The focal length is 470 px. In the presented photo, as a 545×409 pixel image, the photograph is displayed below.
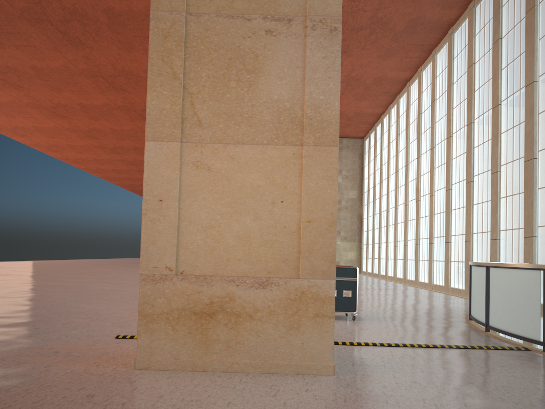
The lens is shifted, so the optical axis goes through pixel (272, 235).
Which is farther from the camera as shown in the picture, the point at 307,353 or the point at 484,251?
the point at 484,251

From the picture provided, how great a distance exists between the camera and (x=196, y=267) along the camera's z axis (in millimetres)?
7292

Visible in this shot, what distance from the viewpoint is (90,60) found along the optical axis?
127 ft

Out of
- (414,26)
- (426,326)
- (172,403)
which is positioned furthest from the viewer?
(414,26)

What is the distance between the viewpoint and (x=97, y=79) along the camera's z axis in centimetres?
4315

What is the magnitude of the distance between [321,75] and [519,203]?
18.6 meters

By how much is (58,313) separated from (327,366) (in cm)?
892

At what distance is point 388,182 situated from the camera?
1872 inches

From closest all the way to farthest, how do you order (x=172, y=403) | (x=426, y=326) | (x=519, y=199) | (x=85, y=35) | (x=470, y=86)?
(x=172, y=403) → (x=426, y=326) → (x=519, y=199) → (x=470, y=86) → (x=85, y=35)

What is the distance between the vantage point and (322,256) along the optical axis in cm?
727

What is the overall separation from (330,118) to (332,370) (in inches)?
153

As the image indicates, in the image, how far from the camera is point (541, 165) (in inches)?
814

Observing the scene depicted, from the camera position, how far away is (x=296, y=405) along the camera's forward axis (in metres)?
5.68

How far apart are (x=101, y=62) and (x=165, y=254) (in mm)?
37185

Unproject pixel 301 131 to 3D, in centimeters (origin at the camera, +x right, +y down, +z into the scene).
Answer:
(45, -162, 738)

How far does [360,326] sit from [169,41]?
834 cm

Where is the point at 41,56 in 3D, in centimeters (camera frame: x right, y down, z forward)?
(-1877, -1454, 3823)

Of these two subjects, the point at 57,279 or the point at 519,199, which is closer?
the point at 519,199

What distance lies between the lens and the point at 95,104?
5042 centimetres

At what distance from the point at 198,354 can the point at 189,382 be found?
70 centimetres

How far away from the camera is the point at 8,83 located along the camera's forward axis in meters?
45.0

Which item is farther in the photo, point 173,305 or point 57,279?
point 57,279

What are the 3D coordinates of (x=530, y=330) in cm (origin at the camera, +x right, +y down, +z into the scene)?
(542, 200, 990)
